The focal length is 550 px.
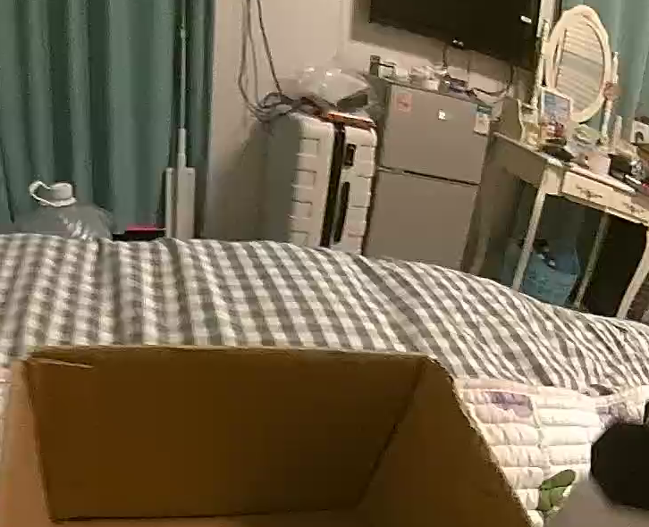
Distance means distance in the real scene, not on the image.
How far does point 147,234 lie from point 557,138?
169.6 centimetres

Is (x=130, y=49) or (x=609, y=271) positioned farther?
(x=609, y=271)

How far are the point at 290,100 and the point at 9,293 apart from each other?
1705mm

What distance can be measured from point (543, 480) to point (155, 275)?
337 mm

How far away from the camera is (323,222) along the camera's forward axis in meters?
1.837

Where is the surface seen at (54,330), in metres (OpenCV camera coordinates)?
(-0.182, 0.042, 0.340)

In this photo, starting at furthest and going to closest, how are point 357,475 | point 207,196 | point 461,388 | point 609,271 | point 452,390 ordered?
point 609,271 > point 207,196 > point 461,388 > point 357,475 > point 452,390

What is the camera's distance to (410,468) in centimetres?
25.4

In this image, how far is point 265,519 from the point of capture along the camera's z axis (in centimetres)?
26.8

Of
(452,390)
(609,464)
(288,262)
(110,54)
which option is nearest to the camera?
(609,464)

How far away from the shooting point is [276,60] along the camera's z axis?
1.983 meters

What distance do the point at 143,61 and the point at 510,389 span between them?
6.353 feet

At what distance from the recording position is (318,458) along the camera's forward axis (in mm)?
261

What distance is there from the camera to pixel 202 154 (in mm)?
2078

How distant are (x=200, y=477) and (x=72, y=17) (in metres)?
1.992

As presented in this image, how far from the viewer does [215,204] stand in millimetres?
2163

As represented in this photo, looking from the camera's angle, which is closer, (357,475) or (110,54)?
(357,475)

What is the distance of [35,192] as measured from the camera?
1376 mm

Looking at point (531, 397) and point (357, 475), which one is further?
point (531, 397)

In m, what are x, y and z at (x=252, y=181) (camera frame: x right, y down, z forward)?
(-0.266, -0.322, 2.151)

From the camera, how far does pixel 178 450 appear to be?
0.232 m

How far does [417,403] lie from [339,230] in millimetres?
1614

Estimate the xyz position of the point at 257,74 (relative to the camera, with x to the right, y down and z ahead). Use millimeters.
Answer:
(-204, -716, 1993)
